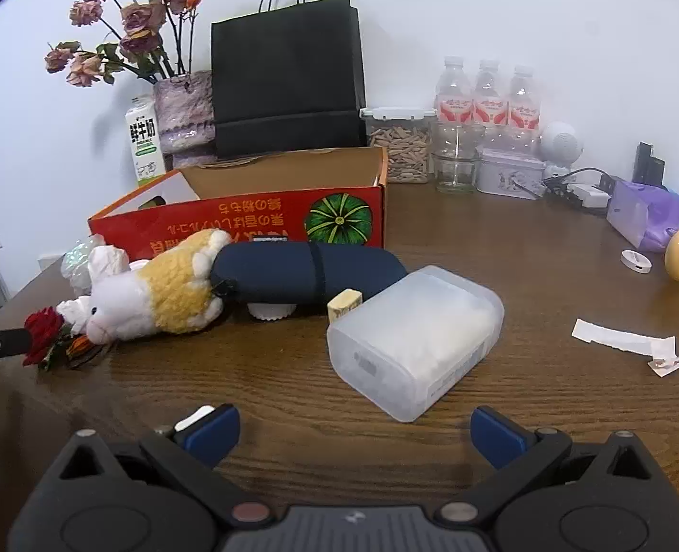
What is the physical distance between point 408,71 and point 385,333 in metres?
0.579

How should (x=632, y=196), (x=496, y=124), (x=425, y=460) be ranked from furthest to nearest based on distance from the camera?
(x=496, y=124) > (x=632, y=196) > (x=425, y=460)

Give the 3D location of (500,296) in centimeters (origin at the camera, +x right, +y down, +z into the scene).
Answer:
(13.0, 1.4, 26.7)

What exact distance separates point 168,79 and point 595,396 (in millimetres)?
734

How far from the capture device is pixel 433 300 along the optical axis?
197 mm

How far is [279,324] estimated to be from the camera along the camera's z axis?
254 mm

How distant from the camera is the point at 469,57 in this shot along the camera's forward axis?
532mm

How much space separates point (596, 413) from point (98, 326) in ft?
1.117

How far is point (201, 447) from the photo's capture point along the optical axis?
0.093m

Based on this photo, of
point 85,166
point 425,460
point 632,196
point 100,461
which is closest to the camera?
point 100,461

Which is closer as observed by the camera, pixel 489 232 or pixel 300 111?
pixel 489 232

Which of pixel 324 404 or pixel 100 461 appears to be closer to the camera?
pixel 100 461

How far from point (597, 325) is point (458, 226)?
0.696 feet

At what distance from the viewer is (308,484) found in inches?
5.61

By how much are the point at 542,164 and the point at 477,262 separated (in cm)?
29.8

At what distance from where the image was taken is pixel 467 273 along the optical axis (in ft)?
0.991

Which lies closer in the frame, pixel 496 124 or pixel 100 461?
pixel 100 461

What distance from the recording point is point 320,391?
194mm

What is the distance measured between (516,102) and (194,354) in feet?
2.016

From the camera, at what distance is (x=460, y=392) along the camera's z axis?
7.25 inches

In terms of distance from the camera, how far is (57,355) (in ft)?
0.783

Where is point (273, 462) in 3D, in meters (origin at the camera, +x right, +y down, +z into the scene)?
(-0.033, 0.090, 0.155)

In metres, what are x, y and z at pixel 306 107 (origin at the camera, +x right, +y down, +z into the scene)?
(-0.056, -0.280, 0.539)
